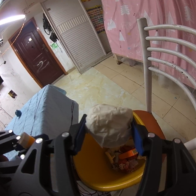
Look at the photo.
How much distance separates the camera from the yellow bin at (91, 173) in centimeters? Use a full sentence.
=> Measured from the camera, the yellow bin at (91, 173) is 21.7 cm away.
Tell me how far into the scene the crumpled white paper wad at (109, 125) sits, measured from the camera. (Unit: centimeters) Use a full sentence.
=> The distance between the lens and the crumpled white paper wad at (109, 125) is 8.8 cm.
In this picture, how far from the camera is pixel (60, 66) in centimeters? Use a full sentence.
=> From the lens, pixel (60, 66) is about 230.2 cm away.
Estimate depth: pixel (106, 93). (Unit: centimeters) Use a full sentence.
=> The z-distance from the camera to pixel (106, 93) is 129.5 cm.
From the camera's point of view, is pixel (174, 106) or pixel (91, 78) farther away? Use a full sentence.
=> Seen from the camera, of pixel (91, 78) and pixel (174, 106) the further one is pixel (91, 78).
Pick the nearer of pixel (173, 27) and pixel (133, 19). Use a full sentence.
=> In the depth comparison of pixel (173, 27) and pixel (133, 19), the closer one is pixel (173, 27).
From this vantage point, how far off is pixel (60, 71) in centimeters? Use a full sentence.
=> The depth at pixel (60, 71) is 243.0 cm.
